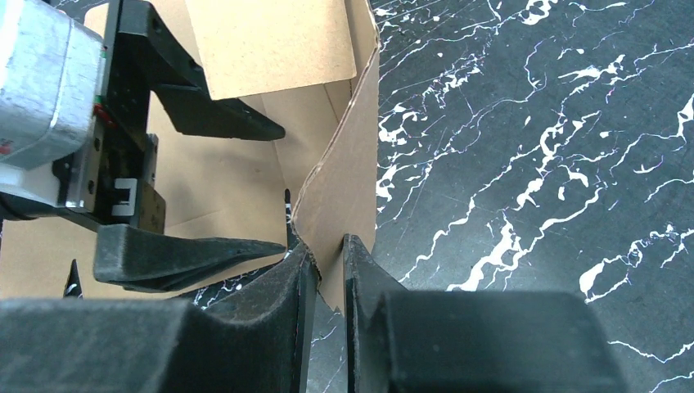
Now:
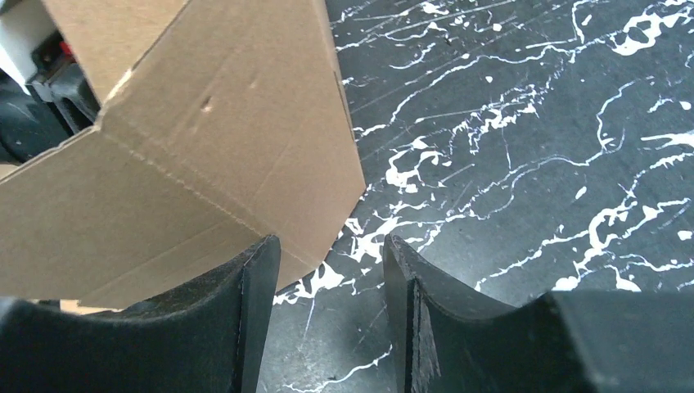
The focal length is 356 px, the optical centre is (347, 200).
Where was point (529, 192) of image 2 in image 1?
[491, 127]
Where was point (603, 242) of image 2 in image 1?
[552, 150]
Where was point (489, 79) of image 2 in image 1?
[440, 55]
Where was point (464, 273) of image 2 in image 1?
[459, 193]
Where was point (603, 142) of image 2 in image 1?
[533, 84]
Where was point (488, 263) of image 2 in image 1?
[475, 182]
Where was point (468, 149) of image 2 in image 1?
[438, 105]
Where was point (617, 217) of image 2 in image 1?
[557, 131]
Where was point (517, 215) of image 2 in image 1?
[487, 144]
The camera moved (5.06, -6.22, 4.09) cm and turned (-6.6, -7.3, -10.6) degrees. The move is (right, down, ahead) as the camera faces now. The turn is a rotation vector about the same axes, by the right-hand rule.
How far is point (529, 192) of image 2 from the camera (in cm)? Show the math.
Same point in image 1: (491, 127)
Lens distortion: small
With the camera's turn undone = (491, 127) rotated by (6.6, 7.3, 10.6) degrees = (568, 112)
Parallax in y = 112 - 192 = -80 px
Pixels from centre = 112 - 200 = -88 px
Depth = (focal length * move down - pixels from centre * move ahead) / parallax = (356 * (-6.22) - (-88) * 4.09) / (-80) = (-2214.32 - (-359.92)) / (-80) = -1854.4 / (-80) = 23.2 cm
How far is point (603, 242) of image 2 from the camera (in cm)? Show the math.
Same point in image 1: (552, 150)
Lens distortion: small
With the camera's turn undone = (552, 150) rotated by (6.6, 7.3, 10.6) degrees = (633, 149)
Parallax in y = 149 - 242 = -93 px
Pixels from centre = 149 - 200 = -51 px
Depth = (focal length * move down - pixels from centre * move ahead) / parallax = (356 * (-6.22) - (-51) * 4.09) / (-93) = (-2214.32 - (-208.59)) / (-93) = -2005.73 / (-93) = 21.6 cm
